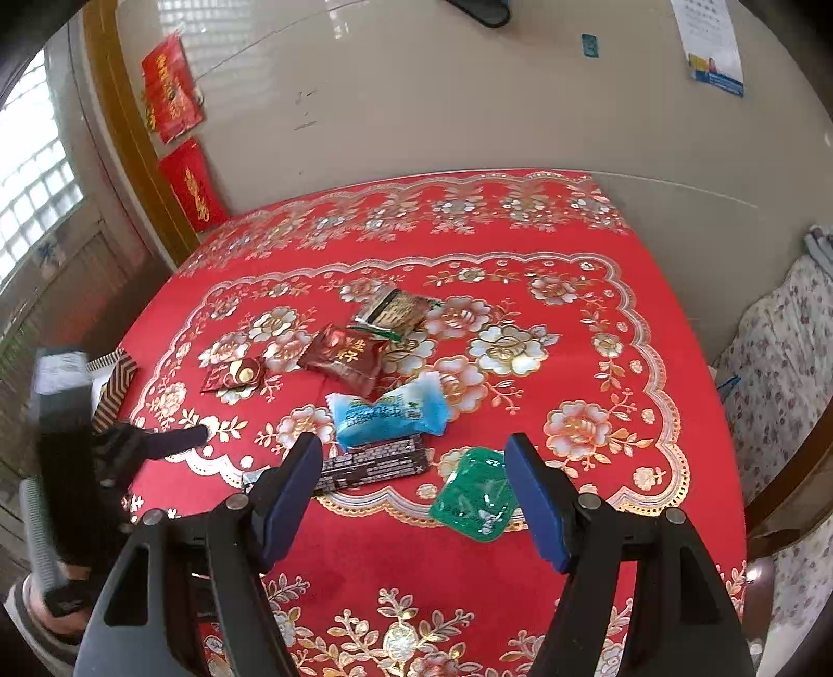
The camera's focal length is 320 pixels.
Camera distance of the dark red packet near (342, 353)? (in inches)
9.8 inches
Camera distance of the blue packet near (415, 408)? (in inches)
8.1 inches
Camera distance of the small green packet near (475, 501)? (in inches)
6.5 inches
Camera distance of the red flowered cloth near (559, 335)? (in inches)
9.8 inches
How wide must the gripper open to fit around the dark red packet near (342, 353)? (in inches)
1.6 inches
